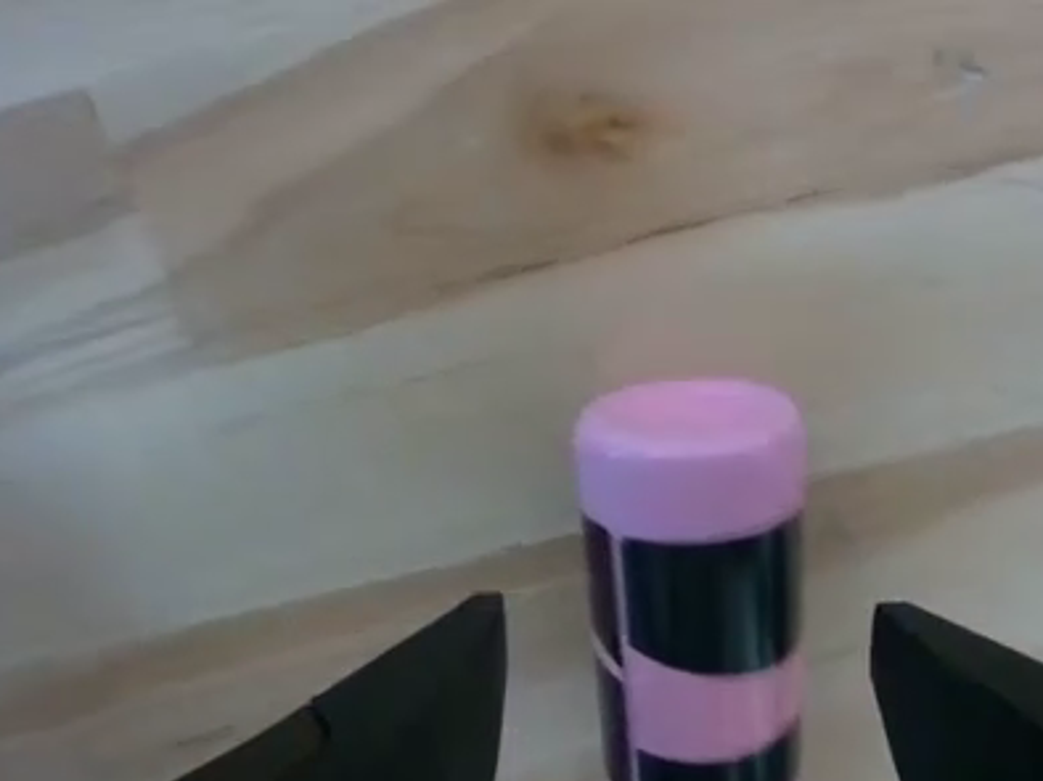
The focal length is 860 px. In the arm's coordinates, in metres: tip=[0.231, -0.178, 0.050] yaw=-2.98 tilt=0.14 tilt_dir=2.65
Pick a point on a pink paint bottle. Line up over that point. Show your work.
Pink paint bottle: pixel (684, 636)
Going straight down, the gripper lands at: (679, 591)
Error right in the picture ≈ 0.001 m
Error up in the picture ≈ -0.008 m
Picture right, in the arm's axes = (cos(yaw), sin(yaw)) = (cos(-2.98), sin(-2.98)) = (-0.987, -0.161)
Picture up, in the arm's axes = (-sin(yaw), cos(yaw)) = (0.161, -0.987)
Move = error right × picture right + error up × picture up = 0.001 × (-0.987, -0.161) + (-0.008) × (0.161, -0.987) = (-0.002, 0.008) m
New position = tip + move = (0.231, -0.178) + (-0.002, 0.008) = (0.229, -0.170) m
Distance to move = √((-0.002)² + 0.008²) = 0.008 m
Lined up before the move (within 0.02 m)? 0.008 < 0.02, so yes
